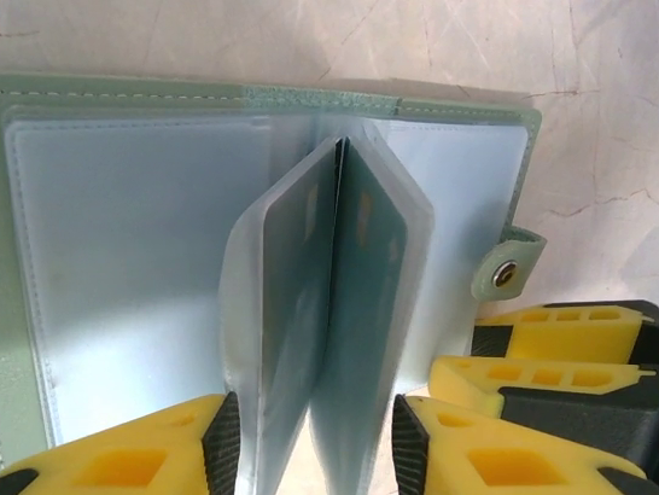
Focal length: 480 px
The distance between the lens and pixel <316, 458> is 18.1 centimetres.
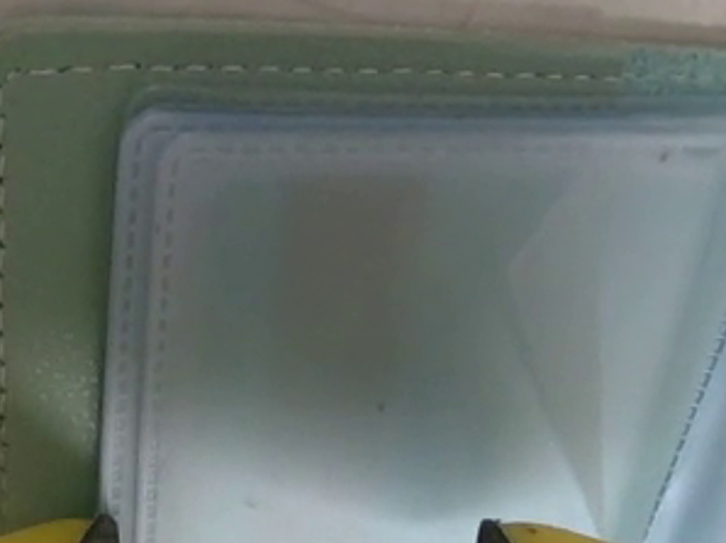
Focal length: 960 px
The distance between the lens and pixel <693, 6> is 9.2 centimetres.
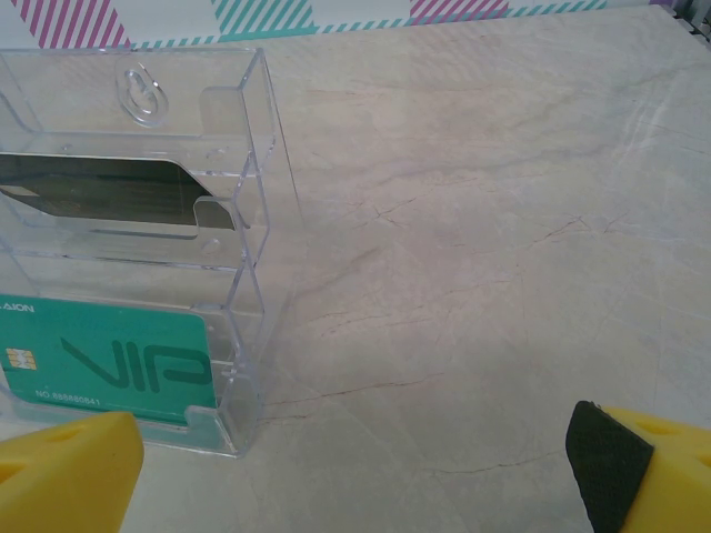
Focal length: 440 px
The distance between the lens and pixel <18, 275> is 21.4 centimetres.
